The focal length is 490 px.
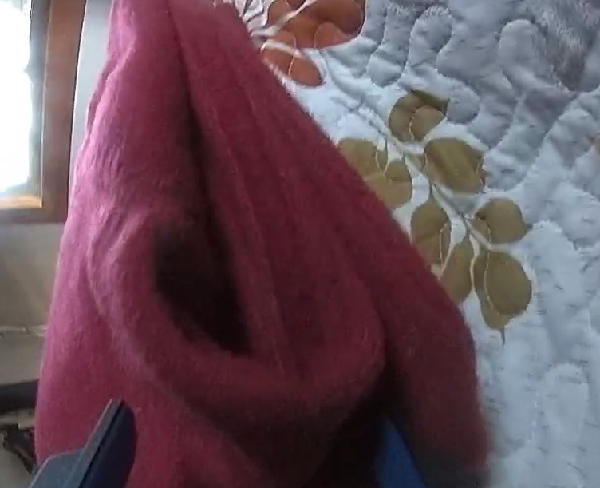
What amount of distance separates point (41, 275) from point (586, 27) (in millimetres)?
2922

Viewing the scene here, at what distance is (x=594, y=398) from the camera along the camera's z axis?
0.117 meters

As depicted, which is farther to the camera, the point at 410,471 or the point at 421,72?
the point at 421,72

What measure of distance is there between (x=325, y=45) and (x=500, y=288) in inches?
4.95

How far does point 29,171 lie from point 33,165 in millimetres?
38

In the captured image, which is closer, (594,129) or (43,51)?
(594,129)

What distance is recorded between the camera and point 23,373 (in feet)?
8.300

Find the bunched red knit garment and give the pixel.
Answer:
(240, 316)

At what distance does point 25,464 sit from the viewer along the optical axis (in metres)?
2.183

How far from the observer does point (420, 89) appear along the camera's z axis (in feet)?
0.580

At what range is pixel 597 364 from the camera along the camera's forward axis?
0.397 ft

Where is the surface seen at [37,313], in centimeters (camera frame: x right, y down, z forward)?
(-164.4, 41.5, 276.7)

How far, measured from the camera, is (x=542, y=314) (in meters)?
0.141

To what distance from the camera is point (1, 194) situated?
6.973ft

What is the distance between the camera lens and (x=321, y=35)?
0.206 meters

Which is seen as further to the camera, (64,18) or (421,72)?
(64,18)

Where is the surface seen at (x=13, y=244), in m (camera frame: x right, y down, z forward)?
(-1.530, -0.027, 2.327)

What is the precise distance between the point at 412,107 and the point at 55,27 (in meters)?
1.916
